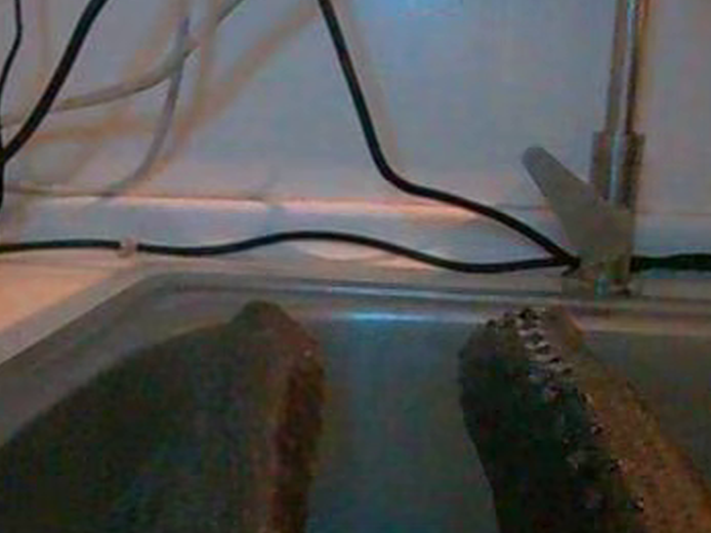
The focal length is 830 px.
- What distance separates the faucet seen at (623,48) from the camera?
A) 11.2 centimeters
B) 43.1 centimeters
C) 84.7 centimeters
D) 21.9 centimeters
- B)
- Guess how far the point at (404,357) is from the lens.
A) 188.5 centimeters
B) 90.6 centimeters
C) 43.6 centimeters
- C)
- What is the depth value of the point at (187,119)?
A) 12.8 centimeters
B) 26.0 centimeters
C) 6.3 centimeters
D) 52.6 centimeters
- D)
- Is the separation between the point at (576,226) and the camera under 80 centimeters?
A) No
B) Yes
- B)
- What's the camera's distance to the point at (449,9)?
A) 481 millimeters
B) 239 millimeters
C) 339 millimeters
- A)
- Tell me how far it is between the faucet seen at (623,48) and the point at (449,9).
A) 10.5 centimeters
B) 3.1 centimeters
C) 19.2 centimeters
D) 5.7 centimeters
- A)
